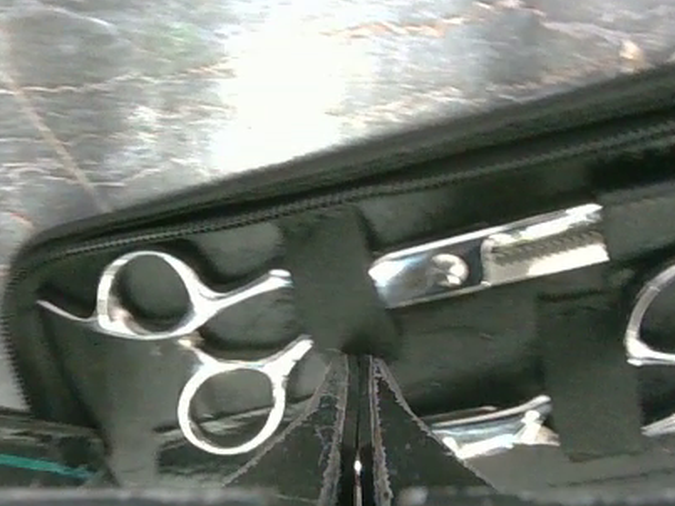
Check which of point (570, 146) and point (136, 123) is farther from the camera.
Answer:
Point (136, 123).
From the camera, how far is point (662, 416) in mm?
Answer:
138 millimetres.
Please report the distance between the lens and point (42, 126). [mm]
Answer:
156 millimetres.
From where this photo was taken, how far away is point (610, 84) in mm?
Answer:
125 millimetres.
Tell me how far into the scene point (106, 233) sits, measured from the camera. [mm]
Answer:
156 millimetres.
